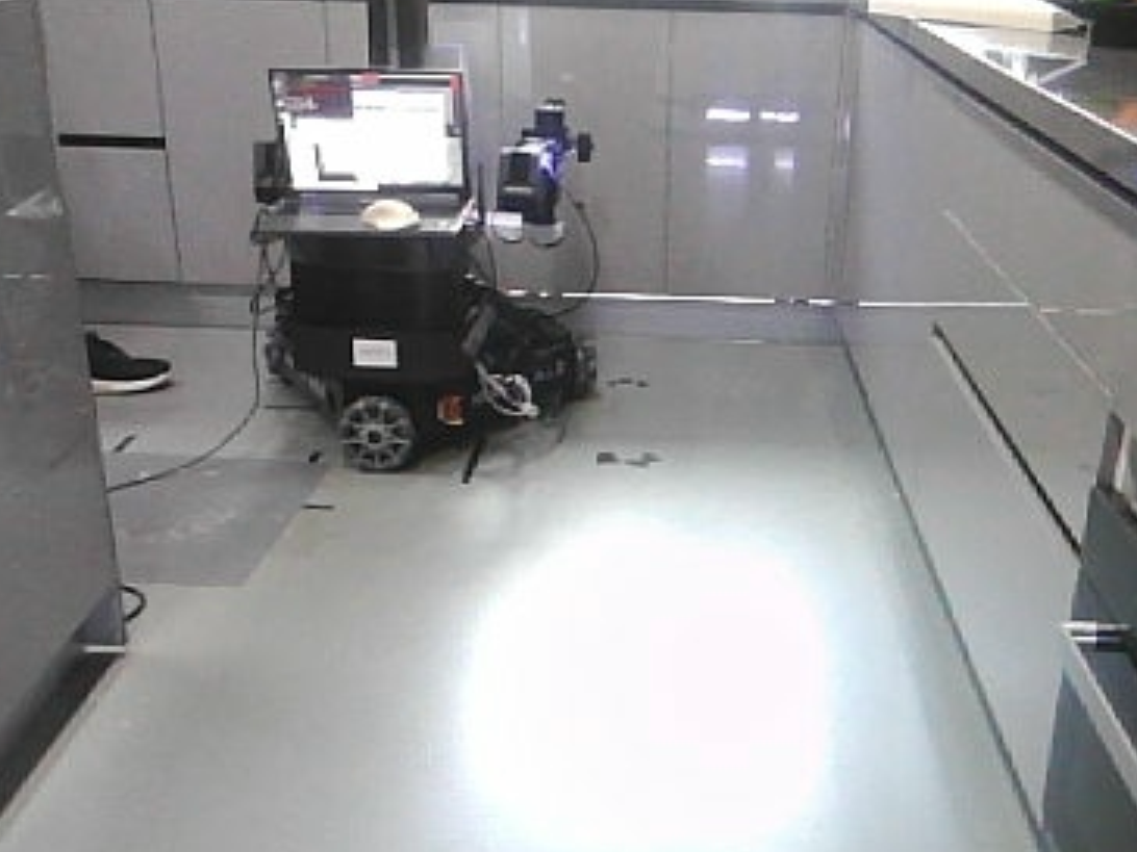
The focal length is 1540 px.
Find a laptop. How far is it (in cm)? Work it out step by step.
Pixel: (370, 132)
Endpoints: (282, 148), (463, 148)
Size in the image = 463 - 282 = 181 px
Physical size ~ 34.3 cm
Distance = focal length * physical size / size in the image = 1540 * 34.3 / 181 = 291.8 cm
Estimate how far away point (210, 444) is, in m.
3.09
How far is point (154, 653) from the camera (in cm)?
224.4
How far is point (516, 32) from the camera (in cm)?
357.7
